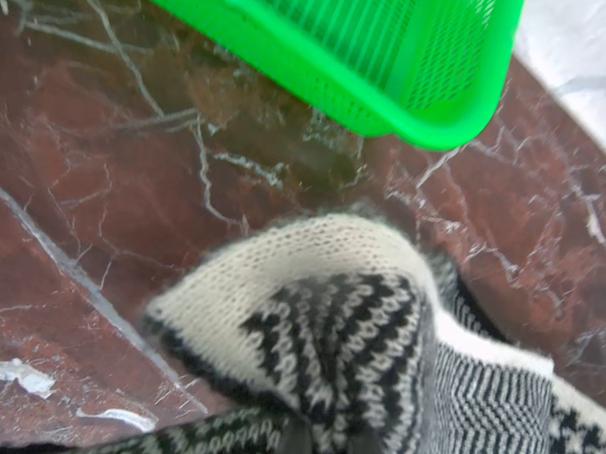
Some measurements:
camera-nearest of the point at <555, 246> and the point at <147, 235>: The point at <147, 235>
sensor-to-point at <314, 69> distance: 19.7cm
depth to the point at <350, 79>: 19.9cm
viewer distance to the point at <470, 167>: 35.3cm
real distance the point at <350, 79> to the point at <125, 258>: 18.1cm
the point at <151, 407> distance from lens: 23.9cm
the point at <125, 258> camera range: 24.2cm
